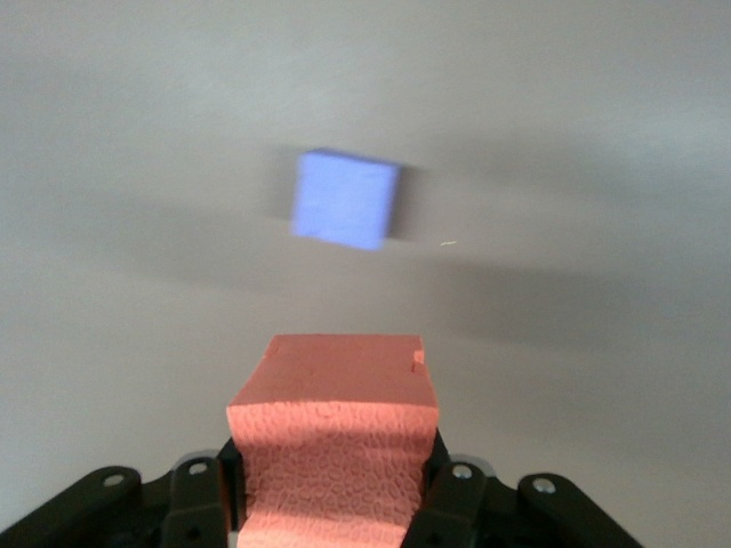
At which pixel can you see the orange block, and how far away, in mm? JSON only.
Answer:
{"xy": [334, 434], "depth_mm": 118}

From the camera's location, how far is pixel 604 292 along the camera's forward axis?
362mm

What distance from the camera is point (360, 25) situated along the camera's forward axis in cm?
32.2

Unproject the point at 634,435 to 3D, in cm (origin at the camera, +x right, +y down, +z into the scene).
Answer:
(24.1, 14.3, 39.9)

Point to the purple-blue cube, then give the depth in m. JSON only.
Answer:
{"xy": [346, 201], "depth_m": 0.307}

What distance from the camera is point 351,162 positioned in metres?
0.299

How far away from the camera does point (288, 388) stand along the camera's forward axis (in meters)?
0.126

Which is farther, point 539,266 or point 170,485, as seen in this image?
point 539,266

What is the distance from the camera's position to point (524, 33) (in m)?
0.310

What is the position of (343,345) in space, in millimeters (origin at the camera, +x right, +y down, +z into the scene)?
(-9, 24, 160)

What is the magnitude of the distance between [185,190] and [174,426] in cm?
25.3

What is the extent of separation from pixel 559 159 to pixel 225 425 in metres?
0.399

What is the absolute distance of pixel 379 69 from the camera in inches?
12.98

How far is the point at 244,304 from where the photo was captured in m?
0.409

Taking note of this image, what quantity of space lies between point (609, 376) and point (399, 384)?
1.080 feet

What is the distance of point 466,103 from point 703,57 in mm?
160

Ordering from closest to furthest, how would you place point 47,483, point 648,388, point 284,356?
point 284,356, point 648,388, point 47,483

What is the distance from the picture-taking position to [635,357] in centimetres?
37.6

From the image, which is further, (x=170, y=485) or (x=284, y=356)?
(x=284, y=356)
